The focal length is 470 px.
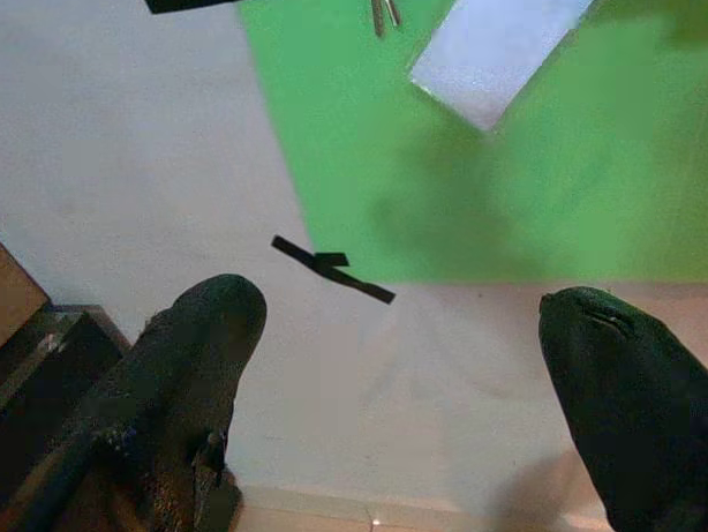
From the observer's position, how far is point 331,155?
1.193ft

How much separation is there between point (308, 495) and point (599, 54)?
0.794m

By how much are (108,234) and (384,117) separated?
1.028ft

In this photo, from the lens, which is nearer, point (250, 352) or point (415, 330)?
point (250, 352)

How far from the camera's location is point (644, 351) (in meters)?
0.071

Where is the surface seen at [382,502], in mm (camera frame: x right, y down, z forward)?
(49, 406, 801)

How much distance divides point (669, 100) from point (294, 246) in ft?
0.990

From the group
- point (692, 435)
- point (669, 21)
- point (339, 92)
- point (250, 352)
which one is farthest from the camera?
point (339, 92)

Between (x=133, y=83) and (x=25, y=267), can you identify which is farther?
(x=25, y=267)

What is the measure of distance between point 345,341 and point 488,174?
24.6 cm

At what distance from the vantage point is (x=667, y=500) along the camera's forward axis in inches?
2.53

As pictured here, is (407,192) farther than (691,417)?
Yes

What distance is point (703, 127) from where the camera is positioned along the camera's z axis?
0.957 feet

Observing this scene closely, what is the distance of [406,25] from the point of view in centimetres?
29.0

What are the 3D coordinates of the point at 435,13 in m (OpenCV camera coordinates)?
(0.049, -0.151, 0.282)

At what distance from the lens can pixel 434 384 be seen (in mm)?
526

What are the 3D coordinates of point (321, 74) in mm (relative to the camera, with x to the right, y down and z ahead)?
(-22, -131, 323)

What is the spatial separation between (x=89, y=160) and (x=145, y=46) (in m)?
0.133

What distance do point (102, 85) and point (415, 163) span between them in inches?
9.83

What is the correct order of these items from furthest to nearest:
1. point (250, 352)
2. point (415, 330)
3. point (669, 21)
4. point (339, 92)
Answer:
1. point (415, 330)
2. point (339, 92)
3. point (669, 21)
4. point (250, 352)

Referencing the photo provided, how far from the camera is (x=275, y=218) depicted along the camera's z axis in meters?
0.419

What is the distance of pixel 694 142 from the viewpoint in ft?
0.981

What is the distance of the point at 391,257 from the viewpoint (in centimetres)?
41.9
